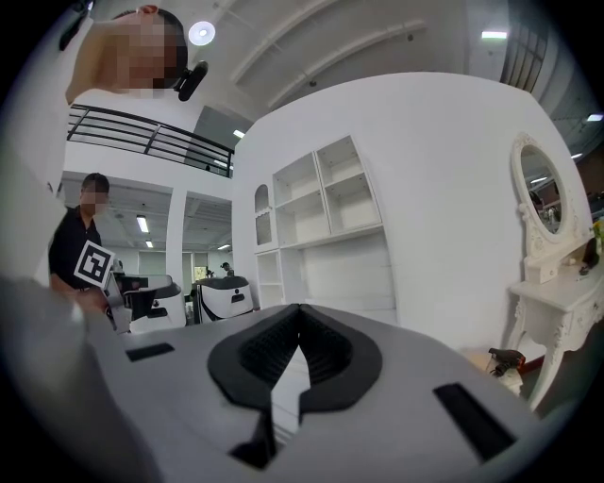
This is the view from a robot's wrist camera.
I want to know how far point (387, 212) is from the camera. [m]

0.844

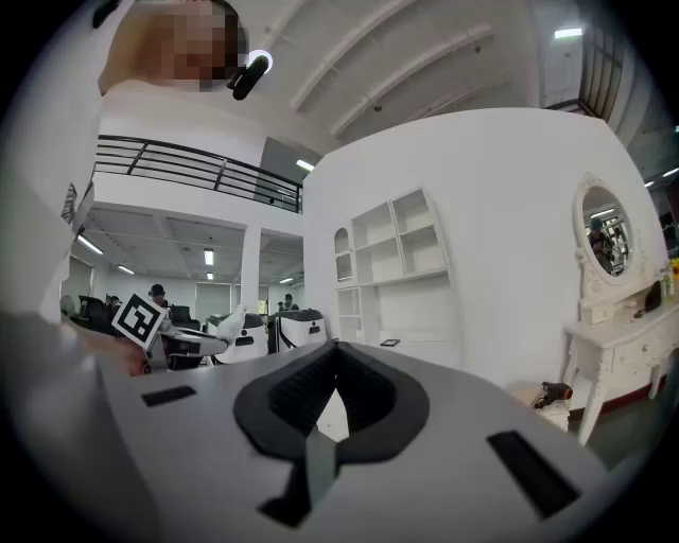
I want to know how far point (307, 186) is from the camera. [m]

2.817

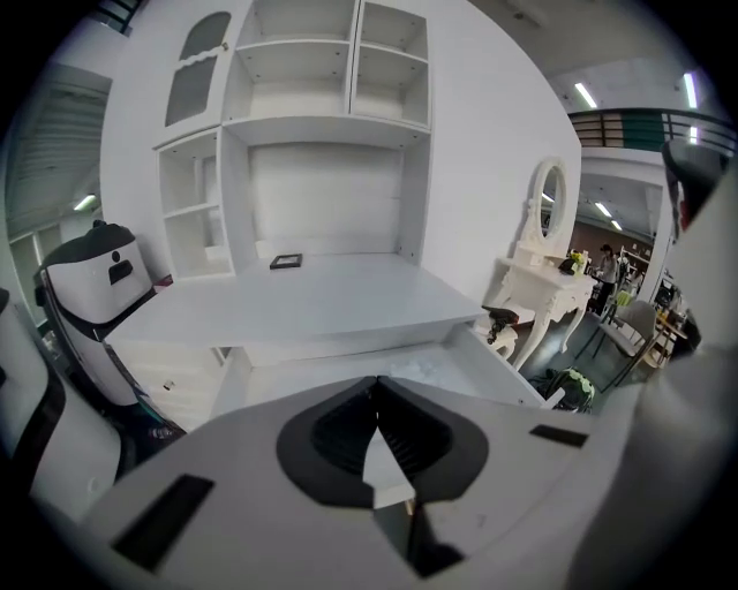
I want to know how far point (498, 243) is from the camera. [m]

1.002

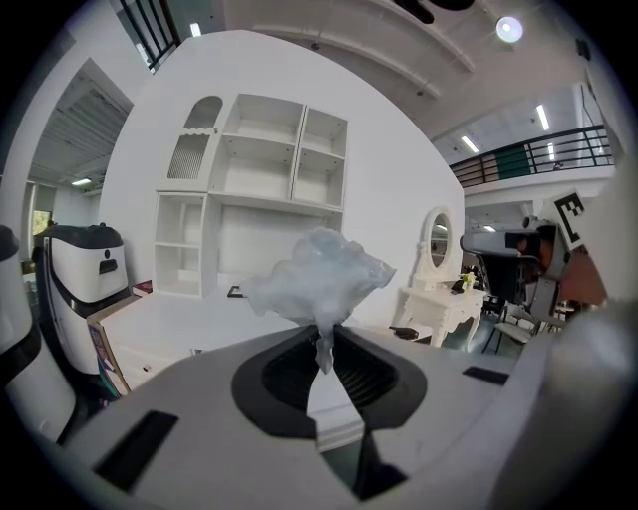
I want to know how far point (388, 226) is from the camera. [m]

1.177

